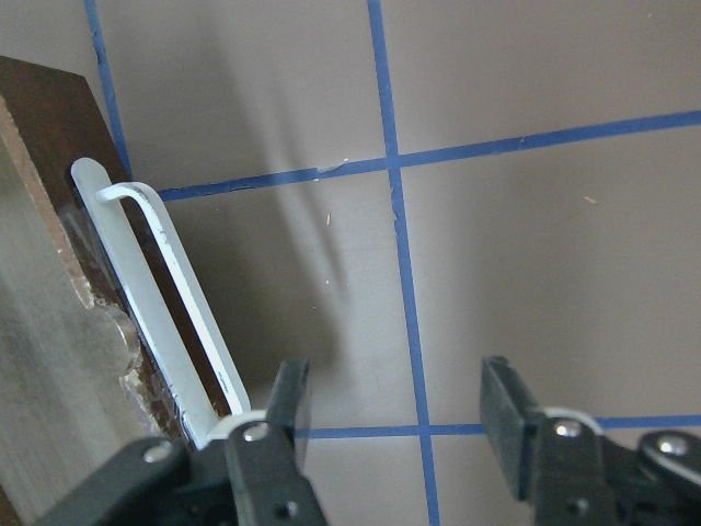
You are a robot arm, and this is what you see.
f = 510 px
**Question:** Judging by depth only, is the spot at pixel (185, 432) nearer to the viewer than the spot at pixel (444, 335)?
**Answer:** yes

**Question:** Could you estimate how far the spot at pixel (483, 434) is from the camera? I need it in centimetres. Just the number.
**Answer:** 44.8

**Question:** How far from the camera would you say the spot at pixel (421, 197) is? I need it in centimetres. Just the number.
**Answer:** 41.4

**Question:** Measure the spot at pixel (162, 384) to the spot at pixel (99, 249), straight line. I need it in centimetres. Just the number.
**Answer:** 9.0

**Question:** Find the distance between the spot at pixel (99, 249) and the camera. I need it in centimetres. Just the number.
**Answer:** 30.3

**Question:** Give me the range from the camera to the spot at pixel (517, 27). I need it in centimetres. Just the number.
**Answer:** 37.3

